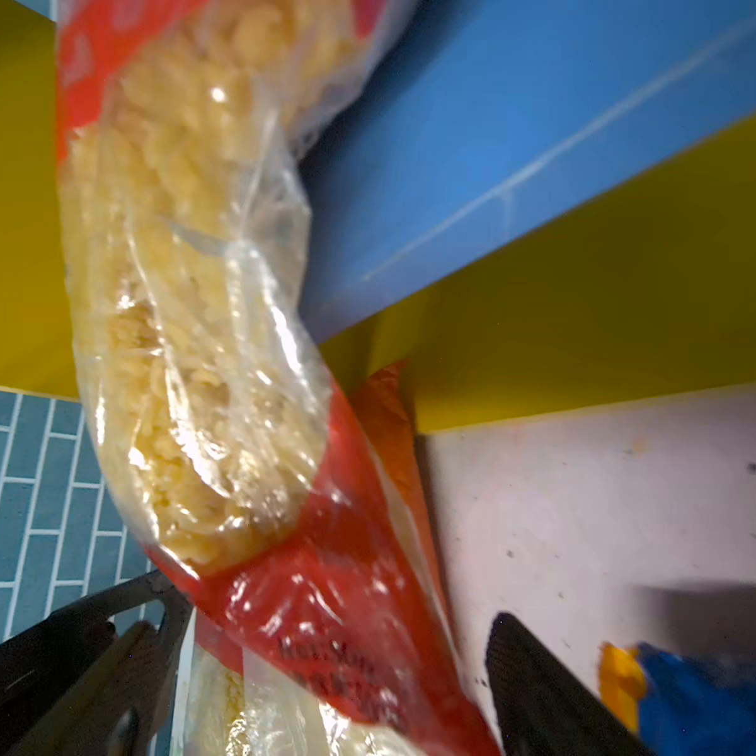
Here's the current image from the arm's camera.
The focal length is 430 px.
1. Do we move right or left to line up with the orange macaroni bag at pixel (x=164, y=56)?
left
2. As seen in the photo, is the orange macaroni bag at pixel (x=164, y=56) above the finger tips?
Yes
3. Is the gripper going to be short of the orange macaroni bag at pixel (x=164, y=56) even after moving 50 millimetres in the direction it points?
No
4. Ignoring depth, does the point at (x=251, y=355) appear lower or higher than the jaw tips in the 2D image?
Higher
